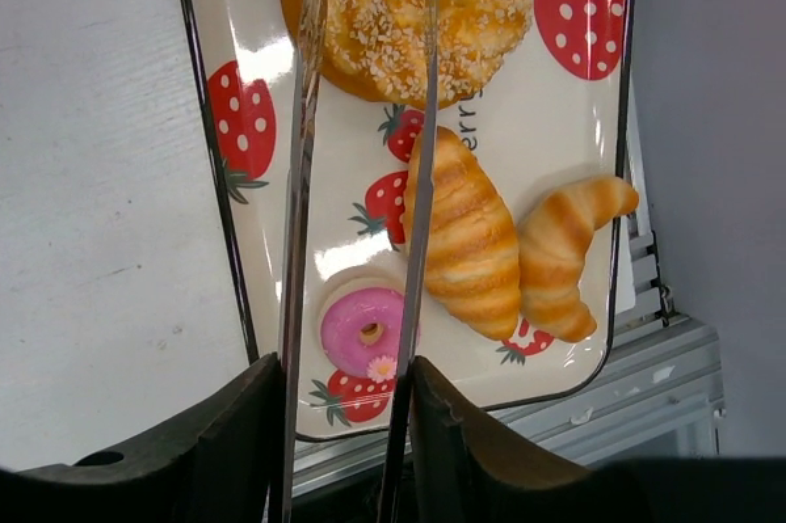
In the gripper's forward direction, the gap from the tips to the strawberry-printed white tray at [537, 133] measures 9.0 in.
Along the gripper's pointing direction, the round pink-iced toy doughnut at [366, 332] lies ahead of the fingertips by 4.7 in.
To be in line with the sprinkled round bun at [406, 34], the fingertips should slide 0.9 in right.
To bring the tool in line with the strawberry-printed white tray at [537, 133], nudge it right.
